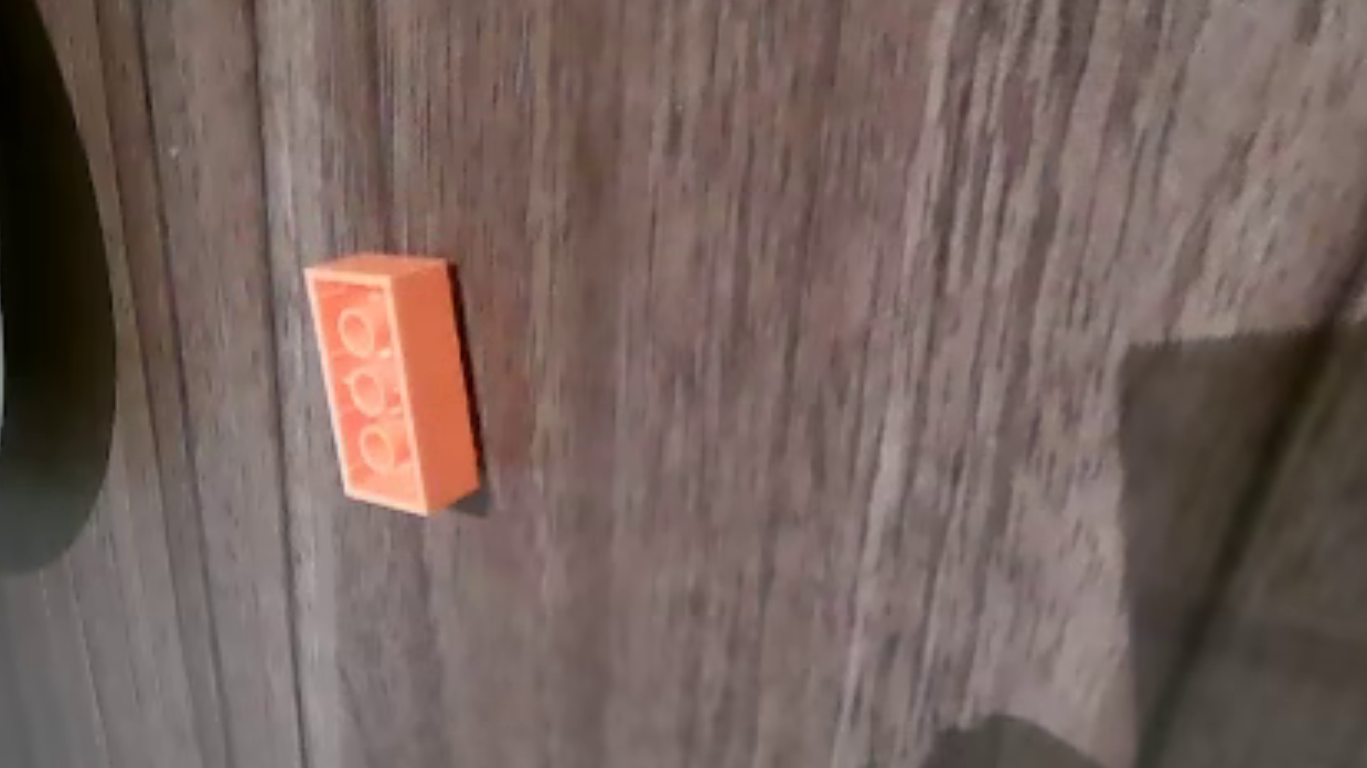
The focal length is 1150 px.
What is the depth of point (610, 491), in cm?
15.8
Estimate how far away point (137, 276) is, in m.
0.213
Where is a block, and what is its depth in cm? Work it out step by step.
Pixel: (388, 382)
Endpoints: (378, 256), (412, 512)
Apparent span = √((412 − 378)² + (512 − 256)²) = 258 px
Real span ≈ 3.7 cm
Depth = focal length × real span / apparent span = 1150 × 3.7 / 258 = 16.5 cm
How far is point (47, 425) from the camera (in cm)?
25.5
